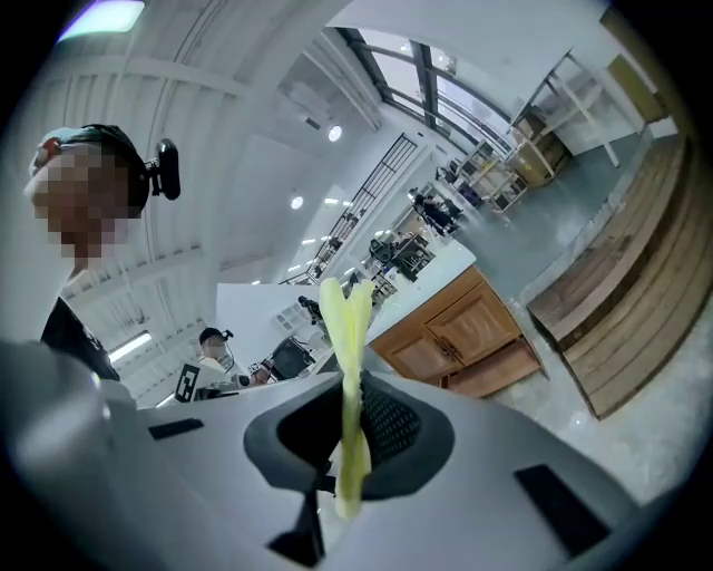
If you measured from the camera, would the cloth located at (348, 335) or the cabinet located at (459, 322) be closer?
The cloth

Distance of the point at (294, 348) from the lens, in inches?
Roughly 108.8 inches

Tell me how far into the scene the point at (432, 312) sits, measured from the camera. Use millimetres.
Roughly 604 millimetres

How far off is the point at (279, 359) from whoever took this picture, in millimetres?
Roughly 2691 millimetres

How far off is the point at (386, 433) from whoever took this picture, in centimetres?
Roughly 6.8 centimetres

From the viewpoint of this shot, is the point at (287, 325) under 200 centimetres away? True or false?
False

